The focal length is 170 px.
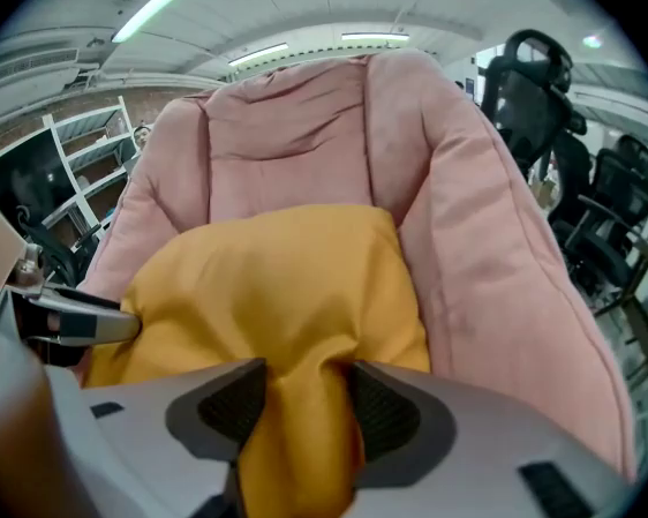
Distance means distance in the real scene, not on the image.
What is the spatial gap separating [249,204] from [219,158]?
0.140 meters

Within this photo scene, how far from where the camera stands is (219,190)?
0.325 metres

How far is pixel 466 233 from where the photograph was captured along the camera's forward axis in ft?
0.395

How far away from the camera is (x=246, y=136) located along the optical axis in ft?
0.991

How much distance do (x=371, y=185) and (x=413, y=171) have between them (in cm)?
7.8

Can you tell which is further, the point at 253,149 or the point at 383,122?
the point at 253,149

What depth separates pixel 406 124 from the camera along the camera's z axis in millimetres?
203

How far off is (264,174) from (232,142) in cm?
11.1

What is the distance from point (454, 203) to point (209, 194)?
0.425 metres

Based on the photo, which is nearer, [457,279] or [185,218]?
[457,279]

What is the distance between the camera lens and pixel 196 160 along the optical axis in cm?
29.5

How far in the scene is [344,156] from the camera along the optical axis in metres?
0.295

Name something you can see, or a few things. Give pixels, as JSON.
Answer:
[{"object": "cushion", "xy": [274, 287]}]

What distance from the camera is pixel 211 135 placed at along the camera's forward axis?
30.4 centimetres

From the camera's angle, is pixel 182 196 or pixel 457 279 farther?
pixel 182 196

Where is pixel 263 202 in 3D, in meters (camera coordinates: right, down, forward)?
(-0.116, -0.111, 0.319)

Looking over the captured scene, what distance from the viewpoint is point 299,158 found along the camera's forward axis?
0.313 meters

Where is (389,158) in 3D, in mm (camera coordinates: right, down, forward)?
(100, -153, 240)
